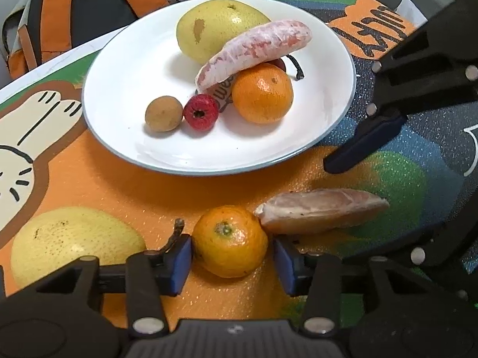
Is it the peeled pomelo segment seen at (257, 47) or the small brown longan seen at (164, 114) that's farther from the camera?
The small brown longan

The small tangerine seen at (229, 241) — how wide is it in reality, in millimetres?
37 mm

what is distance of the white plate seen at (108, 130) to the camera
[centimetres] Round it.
18 cm

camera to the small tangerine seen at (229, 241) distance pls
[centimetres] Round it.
14 cm

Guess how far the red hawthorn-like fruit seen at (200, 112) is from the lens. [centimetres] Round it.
20 cm

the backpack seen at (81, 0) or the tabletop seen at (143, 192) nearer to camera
The tabletop

